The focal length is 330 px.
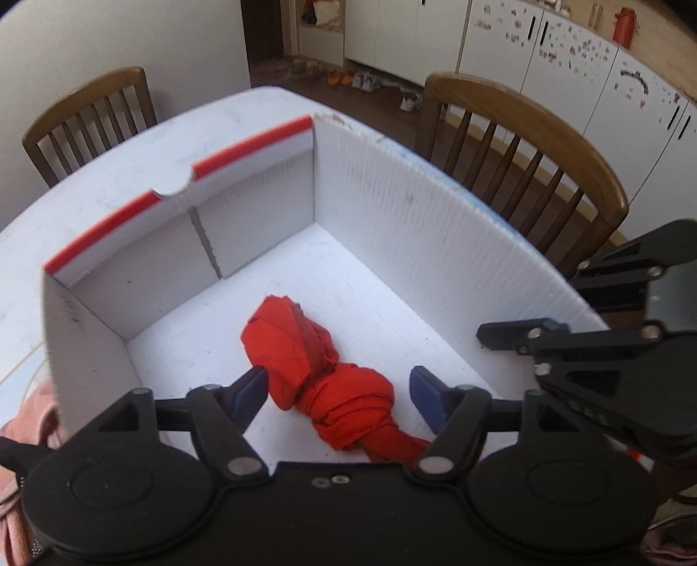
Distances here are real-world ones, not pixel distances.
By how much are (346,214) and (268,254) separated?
6.9cm

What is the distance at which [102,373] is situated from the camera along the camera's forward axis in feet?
0.475

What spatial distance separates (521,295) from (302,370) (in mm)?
117

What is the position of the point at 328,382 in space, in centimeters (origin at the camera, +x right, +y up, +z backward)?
(-0.7, -4.0, -16.4)

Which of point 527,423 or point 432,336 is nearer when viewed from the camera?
point 527,423

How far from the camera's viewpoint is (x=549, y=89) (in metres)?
1.084

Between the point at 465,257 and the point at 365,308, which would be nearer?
the point at 465,257

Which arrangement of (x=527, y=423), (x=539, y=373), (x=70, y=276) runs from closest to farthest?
1. (x=527, y=423)
2. (x=539, y=373)
3. (x=70, y=276)

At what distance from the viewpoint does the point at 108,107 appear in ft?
2.129

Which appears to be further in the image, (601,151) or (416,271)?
(601,151)

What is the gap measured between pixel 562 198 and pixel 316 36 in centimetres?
198.6

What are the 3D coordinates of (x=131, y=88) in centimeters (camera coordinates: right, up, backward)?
(-61.2, 62.9, -64.6)

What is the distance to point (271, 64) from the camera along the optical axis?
6.640ft

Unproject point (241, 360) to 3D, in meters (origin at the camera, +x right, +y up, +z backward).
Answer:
(-0.067, -0.037, -0.209)

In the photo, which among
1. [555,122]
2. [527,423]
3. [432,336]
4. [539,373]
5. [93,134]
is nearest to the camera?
[527,423]

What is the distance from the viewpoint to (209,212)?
18.6 centimetres

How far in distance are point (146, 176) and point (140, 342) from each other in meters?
0.230

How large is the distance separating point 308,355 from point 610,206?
0.489m

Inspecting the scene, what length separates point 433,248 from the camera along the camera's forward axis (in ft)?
0.602

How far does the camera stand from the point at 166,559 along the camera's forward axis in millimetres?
35

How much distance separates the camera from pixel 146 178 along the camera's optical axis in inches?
12.58

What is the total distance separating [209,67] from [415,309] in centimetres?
114.9

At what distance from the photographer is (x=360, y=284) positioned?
240mm
